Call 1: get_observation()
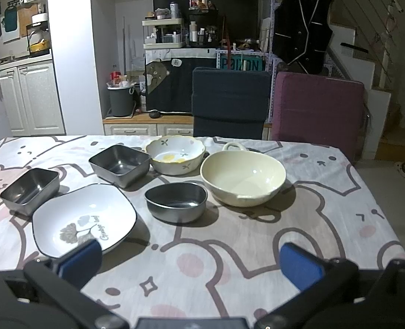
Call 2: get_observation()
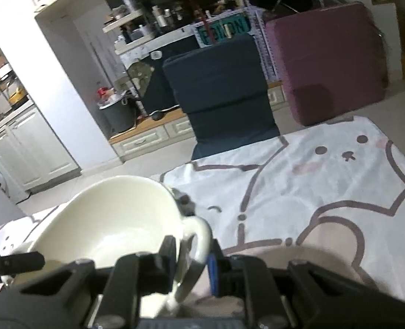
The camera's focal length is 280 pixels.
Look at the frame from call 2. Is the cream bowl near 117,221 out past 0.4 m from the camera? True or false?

false

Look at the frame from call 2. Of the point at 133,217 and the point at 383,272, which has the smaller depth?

The point at 133,217 is closer to the camera.

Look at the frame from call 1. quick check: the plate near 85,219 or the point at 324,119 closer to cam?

The plate near 85,219 is in front.

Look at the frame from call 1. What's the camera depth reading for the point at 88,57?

2.06 m, roughly.

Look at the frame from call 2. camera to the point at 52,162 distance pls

Maybe 2.41 m.

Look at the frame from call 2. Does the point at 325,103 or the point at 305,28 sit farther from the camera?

It would be the point at 325,103.

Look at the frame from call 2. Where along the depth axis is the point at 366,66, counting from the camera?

Roughly 1.65 m.

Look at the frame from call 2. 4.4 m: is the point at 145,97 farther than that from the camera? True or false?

false

